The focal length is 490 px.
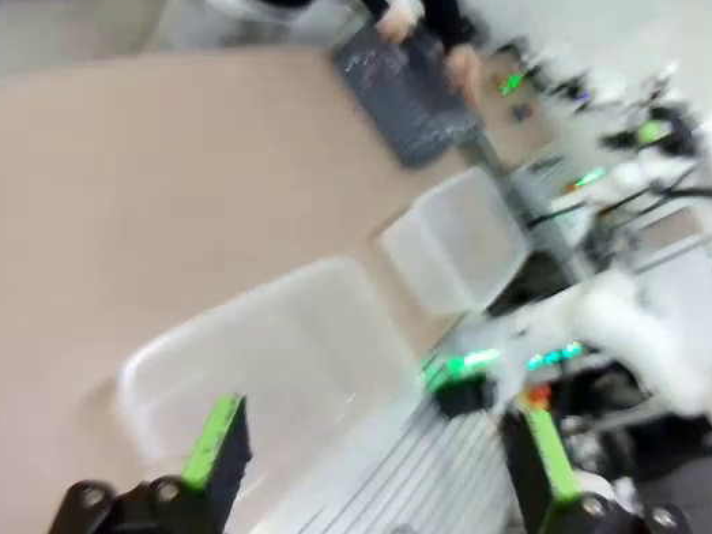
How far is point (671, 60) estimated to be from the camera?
2.126m

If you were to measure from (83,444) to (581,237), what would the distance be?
2023 millimetres

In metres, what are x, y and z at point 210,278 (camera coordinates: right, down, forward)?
(-0.174, 0.013, 0.574)

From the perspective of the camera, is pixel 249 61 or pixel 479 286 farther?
pixel 479 286

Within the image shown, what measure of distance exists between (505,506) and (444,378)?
1.104 ft

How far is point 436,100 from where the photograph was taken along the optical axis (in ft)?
3.285

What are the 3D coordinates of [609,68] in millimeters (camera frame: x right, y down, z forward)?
(1400, -1115, 2350)

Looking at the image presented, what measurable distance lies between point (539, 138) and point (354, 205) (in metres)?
1.858

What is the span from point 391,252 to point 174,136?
392 millimetres

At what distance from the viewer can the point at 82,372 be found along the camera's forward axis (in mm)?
426

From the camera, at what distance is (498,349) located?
3.308 feet

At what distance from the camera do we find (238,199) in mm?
652

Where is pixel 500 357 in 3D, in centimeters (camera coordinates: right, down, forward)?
(30.8, 19.1, 101.3)

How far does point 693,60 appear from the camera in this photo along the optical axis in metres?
2.058

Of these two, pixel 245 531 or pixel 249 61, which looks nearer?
pixel 245 531

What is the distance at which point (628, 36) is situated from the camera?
7.257ft

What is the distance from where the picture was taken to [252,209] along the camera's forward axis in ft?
2.170

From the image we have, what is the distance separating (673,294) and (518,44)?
176.4cm

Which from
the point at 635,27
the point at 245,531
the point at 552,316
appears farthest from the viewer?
the point at 635,27

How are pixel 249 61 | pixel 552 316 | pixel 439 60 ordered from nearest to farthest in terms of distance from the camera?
pixel 249 61 < pixel 552 316 < pixel 439 60

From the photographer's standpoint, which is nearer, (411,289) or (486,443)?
(411,289)

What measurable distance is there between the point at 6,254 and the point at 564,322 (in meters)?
0.944

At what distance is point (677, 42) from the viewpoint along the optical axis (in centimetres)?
207.4
